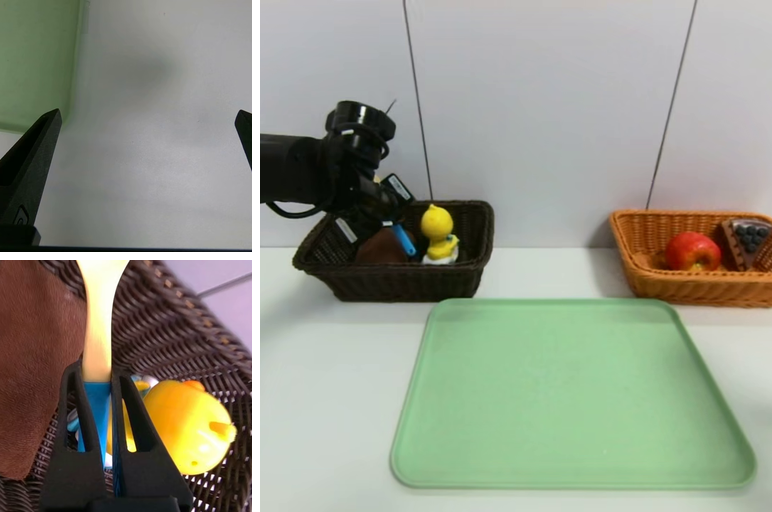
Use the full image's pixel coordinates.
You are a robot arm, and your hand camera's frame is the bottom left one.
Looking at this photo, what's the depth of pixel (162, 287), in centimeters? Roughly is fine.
17 cm
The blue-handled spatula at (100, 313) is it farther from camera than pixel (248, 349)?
no
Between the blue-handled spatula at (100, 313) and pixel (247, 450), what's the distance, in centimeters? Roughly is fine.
17 cm
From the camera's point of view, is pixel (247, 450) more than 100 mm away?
yes
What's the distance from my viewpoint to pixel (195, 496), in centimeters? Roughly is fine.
23 cm
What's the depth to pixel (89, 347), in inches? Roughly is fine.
5 in
